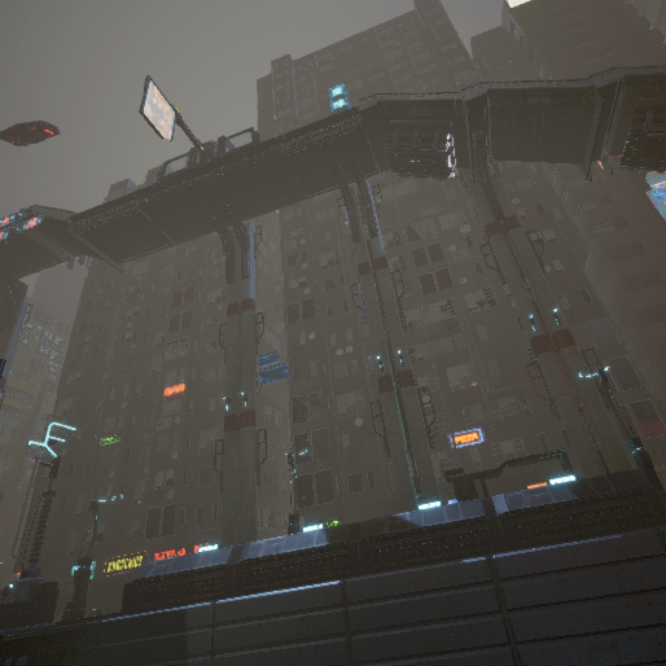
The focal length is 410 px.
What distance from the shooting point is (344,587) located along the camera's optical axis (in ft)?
56.6

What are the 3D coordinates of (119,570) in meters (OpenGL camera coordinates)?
(-16.28, -18.25, -33.42)

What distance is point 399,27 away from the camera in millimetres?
53962

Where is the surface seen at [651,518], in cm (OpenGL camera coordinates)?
(1182, -688, -1473)

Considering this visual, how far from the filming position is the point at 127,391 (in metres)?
40.0

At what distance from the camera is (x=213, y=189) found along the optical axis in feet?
104

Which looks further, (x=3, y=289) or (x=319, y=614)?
(x=3, y=289)

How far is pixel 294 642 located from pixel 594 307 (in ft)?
87.4

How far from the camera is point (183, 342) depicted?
40448 millimetres

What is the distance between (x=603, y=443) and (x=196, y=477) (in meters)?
29.4

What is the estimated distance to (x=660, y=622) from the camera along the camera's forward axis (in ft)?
42.9

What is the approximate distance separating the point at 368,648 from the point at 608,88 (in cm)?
2978

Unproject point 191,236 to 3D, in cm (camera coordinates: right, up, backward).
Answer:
(-1186, 820, -3576)

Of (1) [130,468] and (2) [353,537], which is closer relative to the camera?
(2) [353,537]

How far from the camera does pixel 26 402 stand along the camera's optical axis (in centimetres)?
7177

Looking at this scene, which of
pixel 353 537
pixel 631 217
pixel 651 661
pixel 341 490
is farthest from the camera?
pixel 631 217

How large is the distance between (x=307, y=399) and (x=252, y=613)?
53.2 feet

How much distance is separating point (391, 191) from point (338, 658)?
124 ft

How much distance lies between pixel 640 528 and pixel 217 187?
31.8m

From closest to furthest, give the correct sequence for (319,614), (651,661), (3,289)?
(651,661)
(319,614)
(3,289)

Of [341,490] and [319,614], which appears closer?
[319,614]

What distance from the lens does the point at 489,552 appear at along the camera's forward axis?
52.6 feet

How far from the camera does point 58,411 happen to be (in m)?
42.0
